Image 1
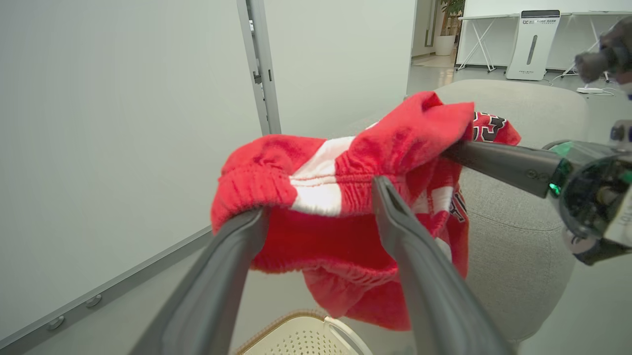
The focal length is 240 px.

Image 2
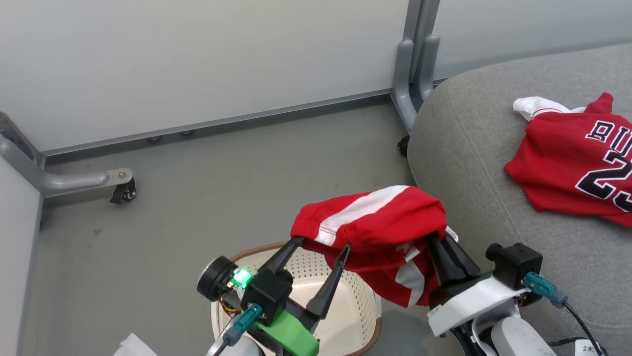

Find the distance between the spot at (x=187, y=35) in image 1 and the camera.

21.8 in

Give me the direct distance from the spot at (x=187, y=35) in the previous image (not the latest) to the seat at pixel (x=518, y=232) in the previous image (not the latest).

29.5 in

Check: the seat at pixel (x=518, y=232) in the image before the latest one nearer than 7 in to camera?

no

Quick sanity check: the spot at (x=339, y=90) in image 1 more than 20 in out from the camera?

yes

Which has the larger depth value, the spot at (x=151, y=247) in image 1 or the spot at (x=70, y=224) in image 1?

the spot at (x=151, y=247) in image 1

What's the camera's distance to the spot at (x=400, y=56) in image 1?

47.7 in

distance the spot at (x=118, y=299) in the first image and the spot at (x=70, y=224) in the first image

10.0 in

